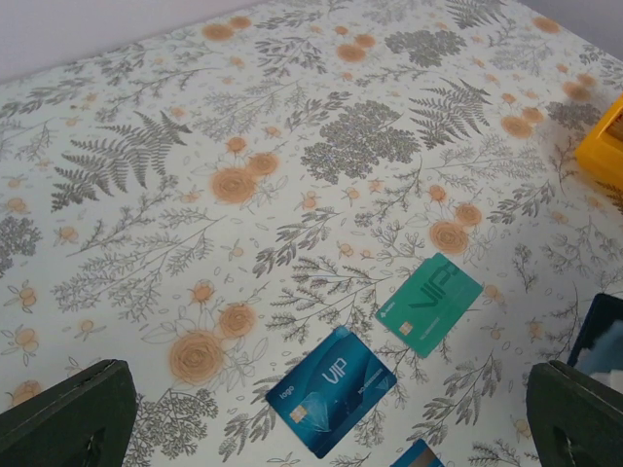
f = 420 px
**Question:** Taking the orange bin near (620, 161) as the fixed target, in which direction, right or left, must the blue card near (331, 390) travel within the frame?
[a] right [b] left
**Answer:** a

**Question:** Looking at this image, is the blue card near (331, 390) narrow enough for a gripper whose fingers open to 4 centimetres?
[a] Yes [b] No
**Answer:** b

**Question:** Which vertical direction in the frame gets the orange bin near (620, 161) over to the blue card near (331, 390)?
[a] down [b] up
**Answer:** a

